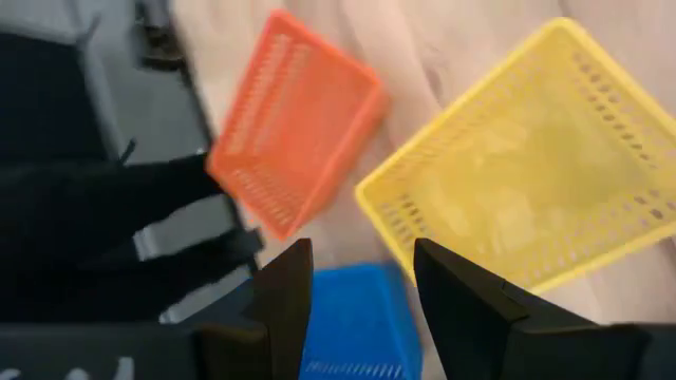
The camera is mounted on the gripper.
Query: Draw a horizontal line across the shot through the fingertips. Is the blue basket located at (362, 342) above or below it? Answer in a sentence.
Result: The blue basket located at (362, 342) appears below the fingertips in the shot.
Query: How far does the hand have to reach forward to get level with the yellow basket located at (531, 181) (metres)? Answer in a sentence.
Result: Along the tool axis, the yellow basket located at (531, 181) sits beyond the tool tip by 0.123 metres.
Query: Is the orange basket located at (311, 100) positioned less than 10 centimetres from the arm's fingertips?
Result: Nope
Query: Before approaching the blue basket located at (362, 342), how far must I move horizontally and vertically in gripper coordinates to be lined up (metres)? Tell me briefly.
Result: Move the gripper 0.015 metres right and 0.187 metres down.
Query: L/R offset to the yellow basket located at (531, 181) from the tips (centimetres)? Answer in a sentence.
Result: The lateral move that lines the hand up with the yellow basket located at (531, 181) is 12.2 centimetres right.
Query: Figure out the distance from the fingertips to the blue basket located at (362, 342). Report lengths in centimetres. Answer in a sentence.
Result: From the fingertips, the distance to the blue basket located at (362, 342) comes to 24.3 centimetres.
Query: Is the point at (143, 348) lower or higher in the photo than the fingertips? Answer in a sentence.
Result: The point at (143, 348) is lower in the photo.
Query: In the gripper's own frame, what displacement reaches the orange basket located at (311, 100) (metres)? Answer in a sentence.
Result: It's 0.033 metres left, 0.023 metres up and 0.229 metres forward in the gripper's frame.
